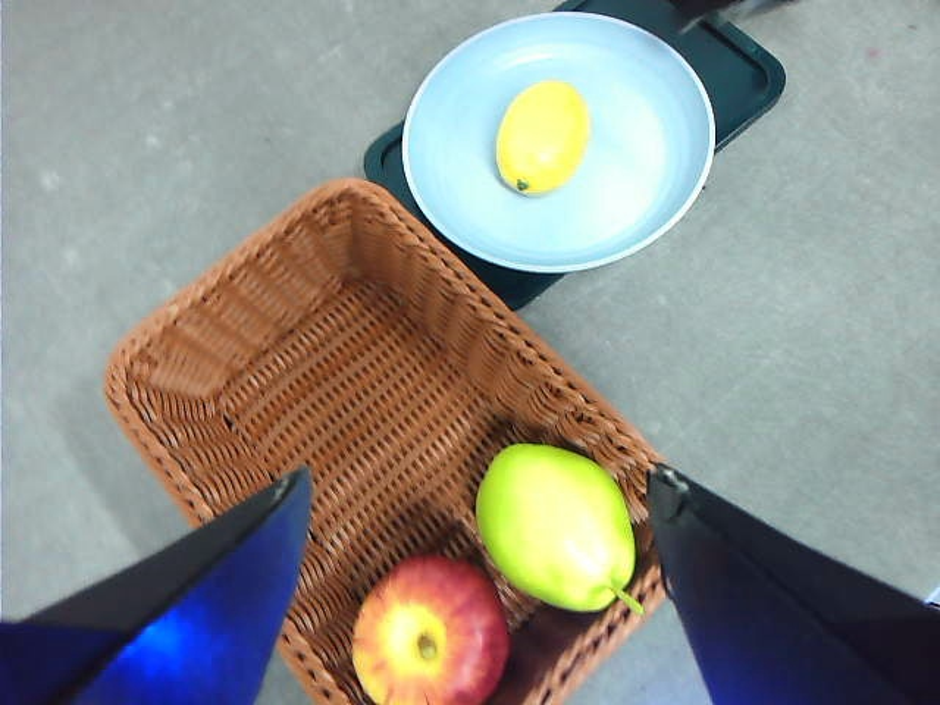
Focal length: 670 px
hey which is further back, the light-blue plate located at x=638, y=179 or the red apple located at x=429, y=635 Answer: The light-blue plate, I'd say.
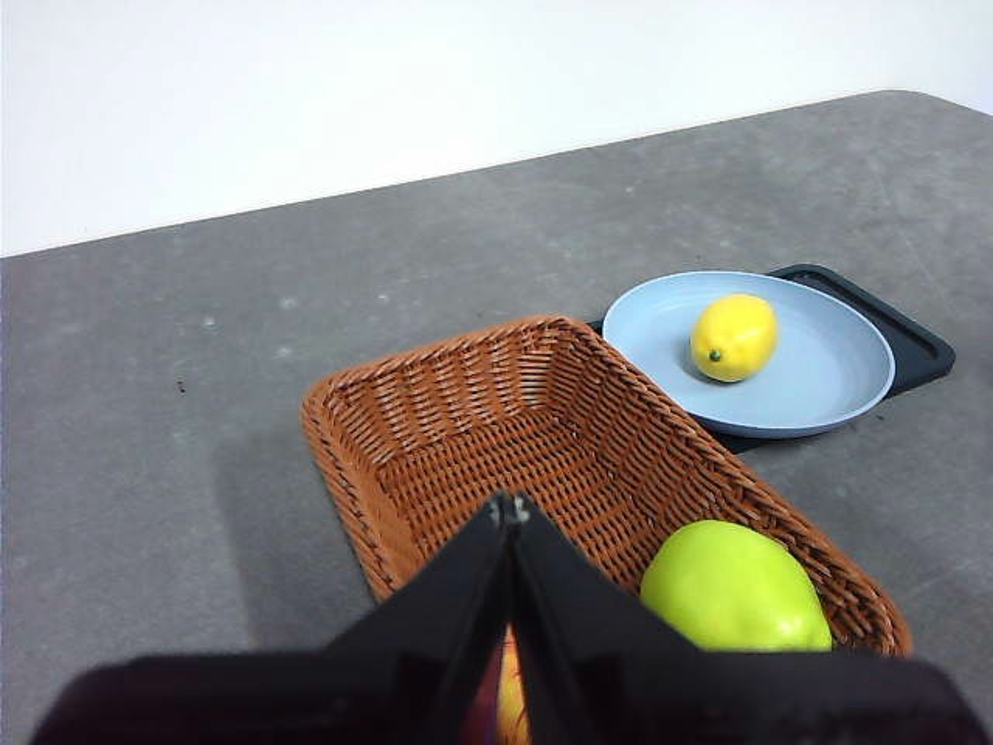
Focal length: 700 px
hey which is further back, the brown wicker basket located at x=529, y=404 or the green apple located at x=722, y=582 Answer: The brown wicker basket, I'd say.
